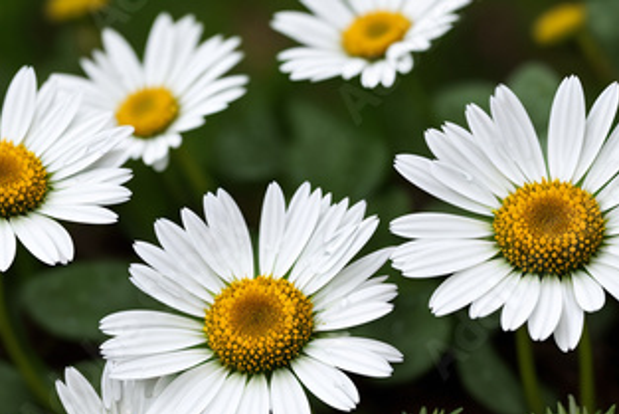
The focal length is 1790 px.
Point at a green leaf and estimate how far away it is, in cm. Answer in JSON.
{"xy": [80, 298], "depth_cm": 30.1}
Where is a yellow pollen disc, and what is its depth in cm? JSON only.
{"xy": [548, 228], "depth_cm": 25.4}
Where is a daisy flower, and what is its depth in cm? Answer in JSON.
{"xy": [252, 319], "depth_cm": 25.8}
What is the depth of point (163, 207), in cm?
33.0
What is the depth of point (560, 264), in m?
0.256
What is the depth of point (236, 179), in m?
0.339
